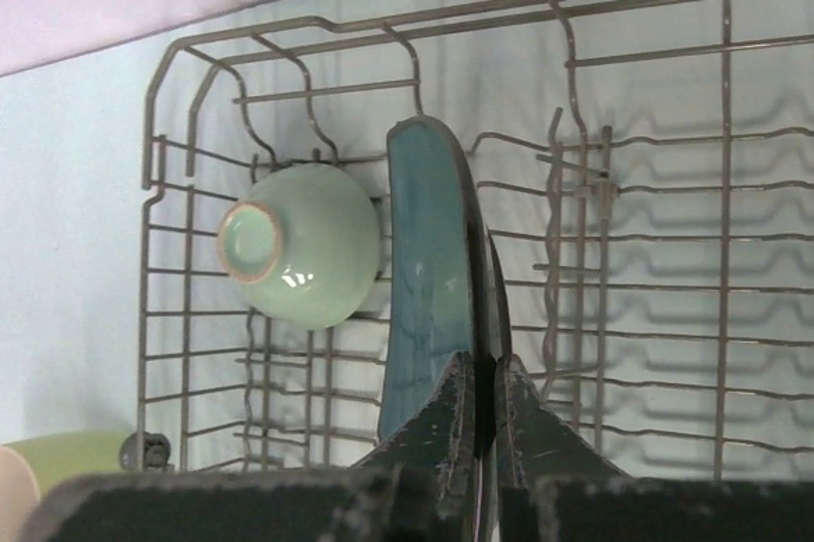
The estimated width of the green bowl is 0.109 m.
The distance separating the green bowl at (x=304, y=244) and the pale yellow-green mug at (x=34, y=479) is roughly 0.259 m.
